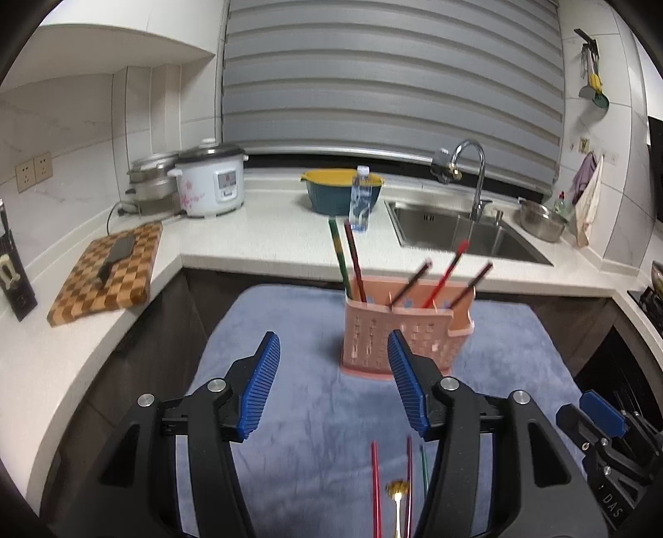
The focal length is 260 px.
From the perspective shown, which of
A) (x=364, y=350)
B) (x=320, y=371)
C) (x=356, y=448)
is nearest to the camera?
(x=356, y=448)

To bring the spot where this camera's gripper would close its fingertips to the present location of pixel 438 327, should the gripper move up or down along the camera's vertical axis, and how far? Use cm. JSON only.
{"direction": "down", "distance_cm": 4.0}

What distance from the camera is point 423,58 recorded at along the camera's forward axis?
73.0cm

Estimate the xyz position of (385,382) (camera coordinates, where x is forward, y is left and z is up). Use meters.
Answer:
(0.355, -0.081, -0.173)

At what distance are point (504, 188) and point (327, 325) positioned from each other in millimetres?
1142

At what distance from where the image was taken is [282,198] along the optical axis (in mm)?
945

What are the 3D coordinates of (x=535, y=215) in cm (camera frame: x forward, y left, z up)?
(79.6, -85.3, 22.1)

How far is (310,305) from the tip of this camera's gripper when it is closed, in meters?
0.388

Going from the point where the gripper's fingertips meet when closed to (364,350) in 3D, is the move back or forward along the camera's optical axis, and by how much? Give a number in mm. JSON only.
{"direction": "forward", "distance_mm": 209}

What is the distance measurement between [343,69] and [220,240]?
32.21 inches

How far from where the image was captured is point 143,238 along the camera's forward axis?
570 millimetres

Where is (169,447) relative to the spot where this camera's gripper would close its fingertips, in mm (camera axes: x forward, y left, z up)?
(-74, 55, -26)

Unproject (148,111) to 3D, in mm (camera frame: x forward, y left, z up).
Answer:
(742, 806, 693)

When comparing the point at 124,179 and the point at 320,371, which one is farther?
the point at 124,179

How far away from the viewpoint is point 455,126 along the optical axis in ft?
2.875

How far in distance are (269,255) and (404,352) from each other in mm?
508

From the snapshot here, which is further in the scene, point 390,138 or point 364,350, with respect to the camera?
point 390,138

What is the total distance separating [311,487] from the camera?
21.2 centimetres

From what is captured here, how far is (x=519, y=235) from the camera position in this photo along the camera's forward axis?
82.7 cm

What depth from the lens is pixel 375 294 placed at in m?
0.356

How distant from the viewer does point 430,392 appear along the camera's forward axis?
0.244 ft

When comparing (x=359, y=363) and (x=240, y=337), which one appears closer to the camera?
(x=359, y=363)

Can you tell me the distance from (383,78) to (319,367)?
1041mm

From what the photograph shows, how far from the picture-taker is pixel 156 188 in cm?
71.5

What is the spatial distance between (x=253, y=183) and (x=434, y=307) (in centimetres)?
94.8

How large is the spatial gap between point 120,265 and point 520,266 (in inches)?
41.66

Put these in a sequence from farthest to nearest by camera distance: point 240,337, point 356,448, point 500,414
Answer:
point 240,337 > point 356,448 > point 500,414
